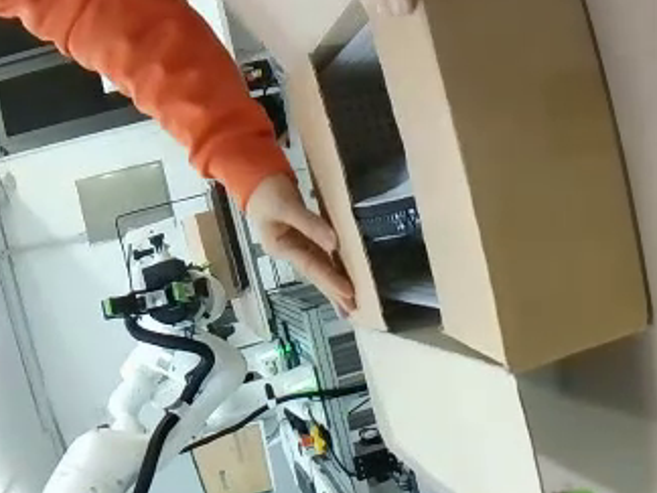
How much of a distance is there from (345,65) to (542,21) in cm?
30.4

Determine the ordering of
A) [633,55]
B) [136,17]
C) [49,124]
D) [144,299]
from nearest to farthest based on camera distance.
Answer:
1. [633,55]
2. [136,17]
3. [144,299]
4. [49,124]

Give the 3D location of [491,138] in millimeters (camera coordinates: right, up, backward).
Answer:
(85, 57, -376)

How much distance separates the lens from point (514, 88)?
38.0 centimetres

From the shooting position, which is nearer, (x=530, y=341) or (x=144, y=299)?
(x=530, y=341)

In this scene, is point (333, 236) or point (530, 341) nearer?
point (530, 341)

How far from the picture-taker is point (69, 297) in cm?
548.7

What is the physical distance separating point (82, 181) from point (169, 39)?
5249 millimetres

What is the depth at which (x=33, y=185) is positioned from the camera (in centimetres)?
542.1

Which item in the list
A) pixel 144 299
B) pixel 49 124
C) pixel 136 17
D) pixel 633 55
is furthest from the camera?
pixel 49 124

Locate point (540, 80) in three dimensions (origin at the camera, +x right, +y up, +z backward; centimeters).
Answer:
(11.5, 9.2, -38.4)

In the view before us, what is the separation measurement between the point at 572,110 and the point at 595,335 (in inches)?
5.00

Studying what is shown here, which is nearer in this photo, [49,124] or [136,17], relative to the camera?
[136,17]

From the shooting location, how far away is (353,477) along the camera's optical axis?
94.55 inches

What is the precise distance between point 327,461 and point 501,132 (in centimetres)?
227.2

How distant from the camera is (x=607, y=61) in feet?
1.28

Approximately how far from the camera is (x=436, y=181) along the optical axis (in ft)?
1.32

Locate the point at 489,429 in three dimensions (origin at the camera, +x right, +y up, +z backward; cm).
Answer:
(10.0, -11.1, -43.4)

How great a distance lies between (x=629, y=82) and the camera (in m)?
0.38

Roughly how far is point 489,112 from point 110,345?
18.272ft

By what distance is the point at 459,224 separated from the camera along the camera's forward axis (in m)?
0.39

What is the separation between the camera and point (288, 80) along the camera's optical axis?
727 millimetres

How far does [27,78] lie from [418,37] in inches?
225.35
